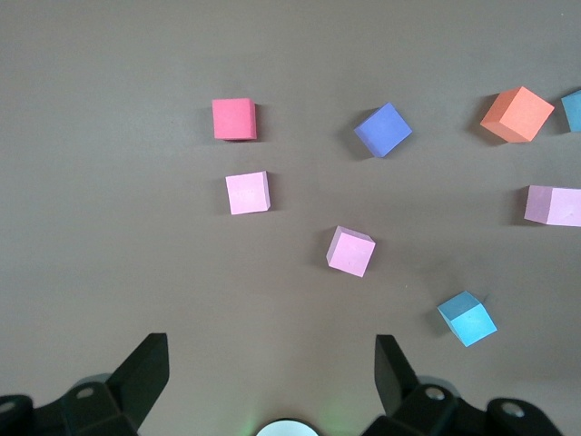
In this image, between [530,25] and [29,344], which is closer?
[530,25]

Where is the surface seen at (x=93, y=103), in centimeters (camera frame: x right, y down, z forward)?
(-34.9, -20.7, 60.8)

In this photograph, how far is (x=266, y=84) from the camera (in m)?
0.597

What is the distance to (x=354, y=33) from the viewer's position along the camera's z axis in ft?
1.899

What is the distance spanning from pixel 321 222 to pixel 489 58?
15.46 inches

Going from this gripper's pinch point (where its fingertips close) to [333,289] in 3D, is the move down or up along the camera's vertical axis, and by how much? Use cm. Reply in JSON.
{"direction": "down", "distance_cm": 6.4}

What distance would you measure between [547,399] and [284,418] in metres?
0.521

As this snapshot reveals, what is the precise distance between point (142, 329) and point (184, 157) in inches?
13.55

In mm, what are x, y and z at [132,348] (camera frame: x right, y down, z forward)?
(-319, 250, 691)

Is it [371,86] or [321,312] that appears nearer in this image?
[371,86]

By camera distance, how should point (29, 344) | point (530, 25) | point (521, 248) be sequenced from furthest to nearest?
point (29, 344) → point (521, 248) → point (530, 25)

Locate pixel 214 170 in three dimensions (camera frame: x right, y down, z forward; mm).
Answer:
(-140, -91, 625)

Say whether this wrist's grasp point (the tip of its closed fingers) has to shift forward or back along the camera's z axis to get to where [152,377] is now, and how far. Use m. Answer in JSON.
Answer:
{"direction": "back", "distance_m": 0.027}

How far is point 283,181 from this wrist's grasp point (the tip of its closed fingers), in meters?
0.480

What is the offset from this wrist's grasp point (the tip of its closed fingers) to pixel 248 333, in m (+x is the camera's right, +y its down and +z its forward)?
(-0.077, 0.154, 0.515)

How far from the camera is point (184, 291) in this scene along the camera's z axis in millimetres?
666

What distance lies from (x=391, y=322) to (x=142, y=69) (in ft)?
2.092

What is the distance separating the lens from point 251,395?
0.703 metres

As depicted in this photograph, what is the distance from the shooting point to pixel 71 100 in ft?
1.996

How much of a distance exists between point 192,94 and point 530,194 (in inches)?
24.19

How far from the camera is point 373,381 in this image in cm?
69.1

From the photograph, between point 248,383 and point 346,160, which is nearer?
point 346,160

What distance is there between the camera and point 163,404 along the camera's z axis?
0.712 m

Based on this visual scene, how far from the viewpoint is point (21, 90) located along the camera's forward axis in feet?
1.993

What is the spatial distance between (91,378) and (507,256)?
2.761ft

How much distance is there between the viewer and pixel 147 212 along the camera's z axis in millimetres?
641

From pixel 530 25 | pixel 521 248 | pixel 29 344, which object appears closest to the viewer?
pixel 530 25
